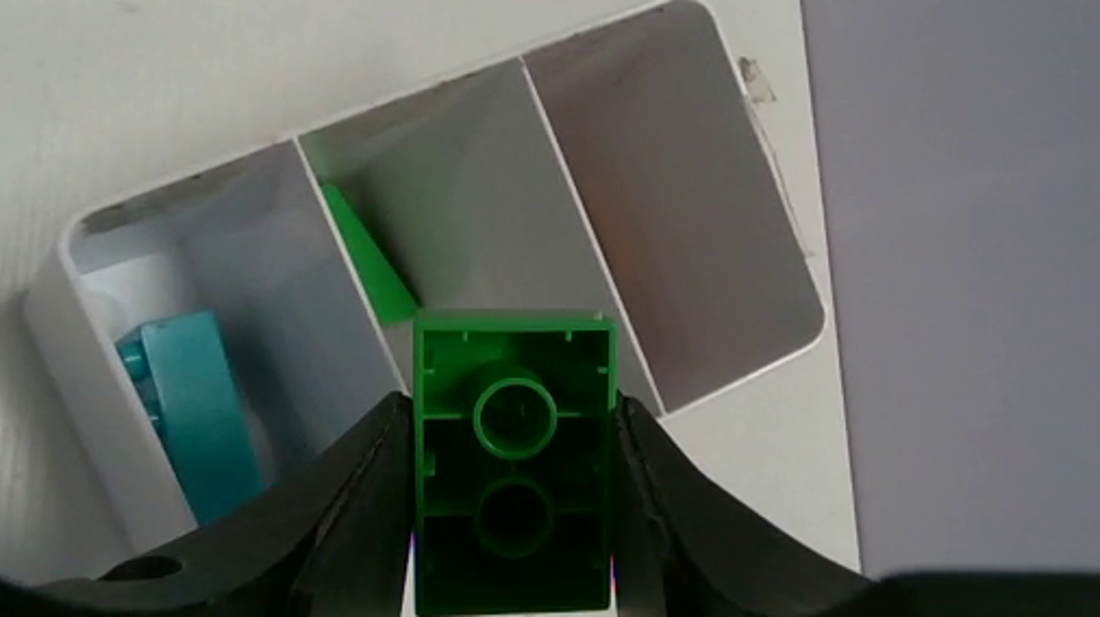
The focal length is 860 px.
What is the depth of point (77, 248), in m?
0.19
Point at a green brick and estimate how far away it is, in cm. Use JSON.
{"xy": [514, 466], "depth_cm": 13.4}
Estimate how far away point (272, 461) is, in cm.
25.5
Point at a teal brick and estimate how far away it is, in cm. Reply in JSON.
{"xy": [192, 407], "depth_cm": 21.3}
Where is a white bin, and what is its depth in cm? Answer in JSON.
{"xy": [670, 200], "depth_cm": 23.9}
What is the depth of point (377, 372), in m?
0.19
